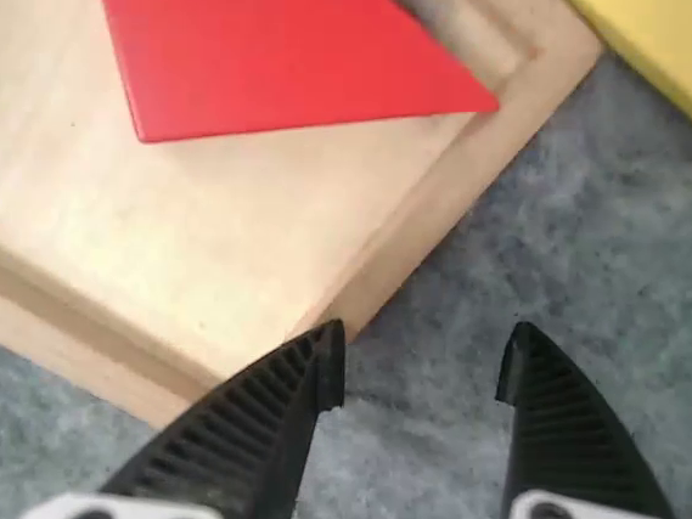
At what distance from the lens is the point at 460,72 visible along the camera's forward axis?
108 mm

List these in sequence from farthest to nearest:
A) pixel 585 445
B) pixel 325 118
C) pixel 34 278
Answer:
1. pixel 34 278
2. pixel 325 118
3. pixel 585 445

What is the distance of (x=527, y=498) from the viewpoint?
0.240 feet

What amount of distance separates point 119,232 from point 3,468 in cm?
7.0

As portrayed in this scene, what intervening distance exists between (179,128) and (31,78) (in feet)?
0.126

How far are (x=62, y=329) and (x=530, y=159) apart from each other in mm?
108

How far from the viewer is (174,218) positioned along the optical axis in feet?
0.405

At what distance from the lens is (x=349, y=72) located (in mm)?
107

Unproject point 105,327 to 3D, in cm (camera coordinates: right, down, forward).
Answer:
(-5.5, 1.6, 13.0)

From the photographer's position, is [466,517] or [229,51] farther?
[466,517]

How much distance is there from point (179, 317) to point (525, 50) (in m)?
0.095

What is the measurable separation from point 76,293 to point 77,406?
2.9cm

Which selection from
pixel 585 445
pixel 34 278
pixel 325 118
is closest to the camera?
pixel 585 445

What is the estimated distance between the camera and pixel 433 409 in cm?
13.2

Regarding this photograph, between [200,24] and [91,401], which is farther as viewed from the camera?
[91,401]

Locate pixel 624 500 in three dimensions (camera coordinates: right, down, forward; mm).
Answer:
(39, 34, 76)

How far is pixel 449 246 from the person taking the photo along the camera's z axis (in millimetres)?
122

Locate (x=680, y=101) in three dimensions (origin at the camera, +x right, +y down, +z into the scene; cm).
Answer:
(6.9, -3.2, 10.9)

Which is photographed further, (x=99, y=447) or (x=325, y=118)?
(x=99, y=447)

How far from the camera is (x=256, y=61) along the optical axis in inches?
4.17

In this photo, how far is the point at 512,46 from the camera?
11.0cm

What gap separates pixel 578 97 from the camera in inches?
4.43
